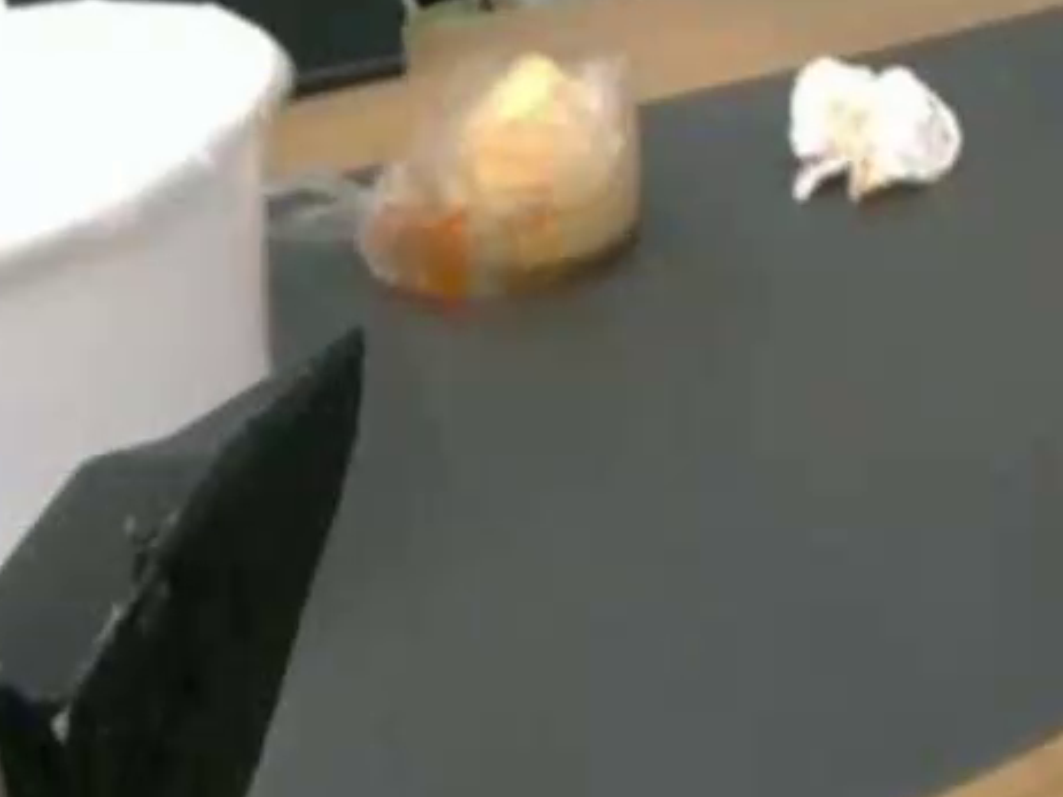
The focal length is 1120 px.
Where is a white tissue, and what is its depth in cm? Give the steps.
Position in the image: (880, 132)
Edges: (790, 129), (960, 129)
Size in the image = 960 − 790 = 170 px
Actual size ≈ 7.0 cm
Distance from the camera = focal length × actual size / size in the image = 1120 × 7.0 / 170 = 46.1 cm
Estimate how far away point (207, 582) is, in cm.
9.3
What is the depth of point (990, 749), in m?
0.220
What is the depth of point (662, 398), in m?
0.334
